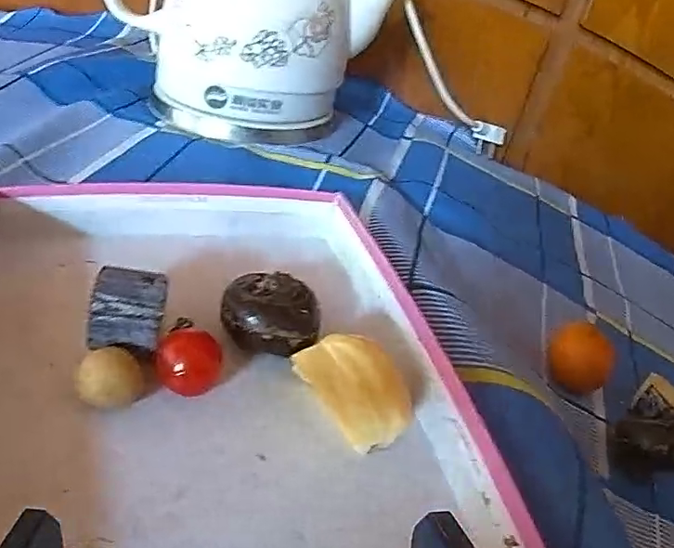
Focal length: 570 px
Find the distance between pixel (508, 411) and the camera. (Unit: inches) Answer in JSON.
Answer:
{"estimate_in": 9.2}
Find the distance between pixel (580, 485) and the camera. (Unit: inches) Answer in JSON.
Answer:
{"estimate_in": 8.1}
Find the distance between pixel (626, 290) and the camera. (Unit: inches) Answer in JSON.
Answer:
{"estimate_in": 16.9}
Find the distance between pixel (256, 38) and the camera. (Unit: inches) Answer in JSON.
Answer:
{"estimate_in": 14.8}
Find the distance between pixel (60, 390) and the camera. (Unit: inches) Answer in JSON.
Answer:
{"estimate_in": 7.7}
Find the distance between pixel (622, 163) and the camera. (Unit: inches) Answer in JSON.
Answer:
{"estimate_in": 21.8}
